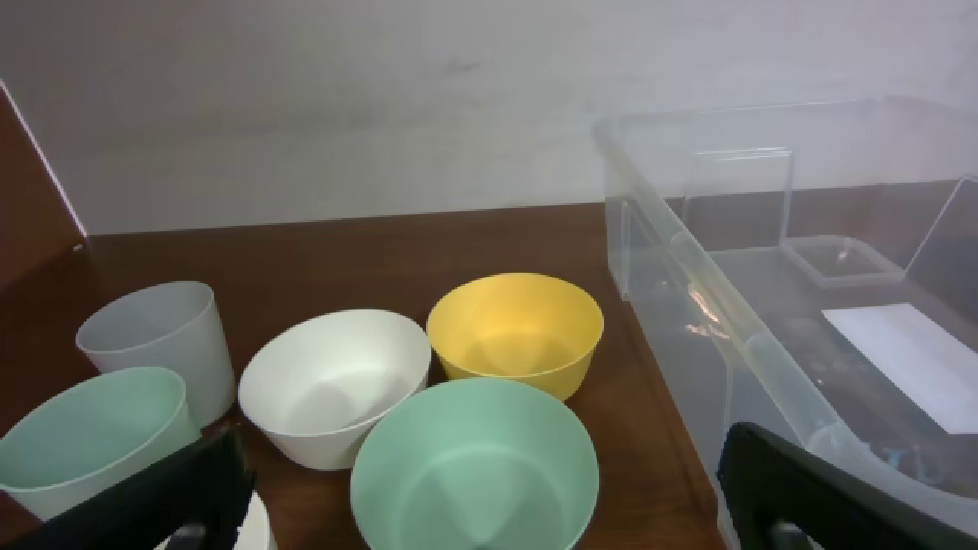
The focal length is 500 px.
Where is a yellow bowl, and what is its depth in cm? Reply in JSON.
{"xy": [517, 323], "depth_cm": 39.8}
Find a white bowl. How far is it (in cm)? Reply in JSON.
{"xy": [341, 367], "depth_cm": 36.5}
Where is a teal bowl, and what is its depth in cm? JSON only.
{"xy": [477, 465], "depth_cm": 28.9}
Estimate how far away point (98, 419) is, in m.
0.26
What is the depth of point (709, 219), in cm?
47.7
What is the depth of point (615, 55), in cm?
53.4
